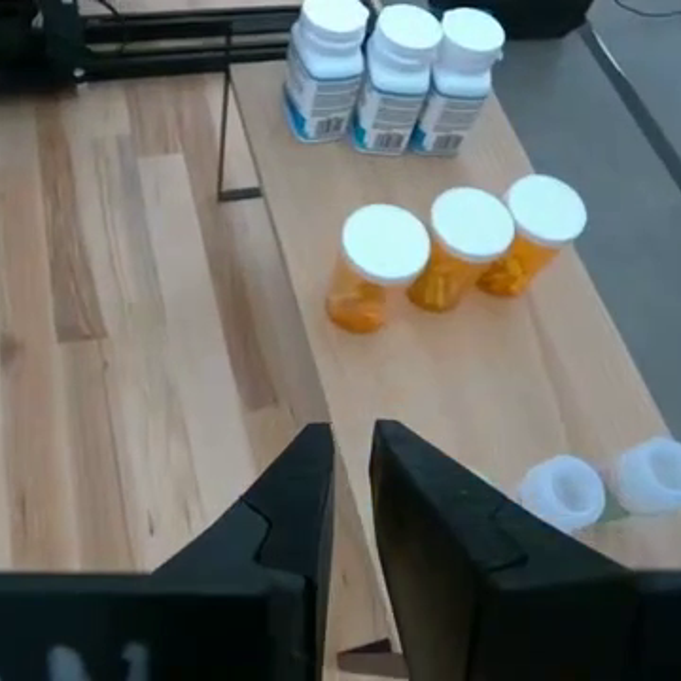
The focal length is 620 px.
[request] Seen from the camera, which is farther off, the white cap @ (x=386, y=243) or the white bottle @ (x=407, y=34)? Tell me briefly.
[reply] The white bottle is more distant.
[request] teleop here, will the white cap @ (x=386, y=243) fit between the pads at 0.027 metres open?
[reply] nope
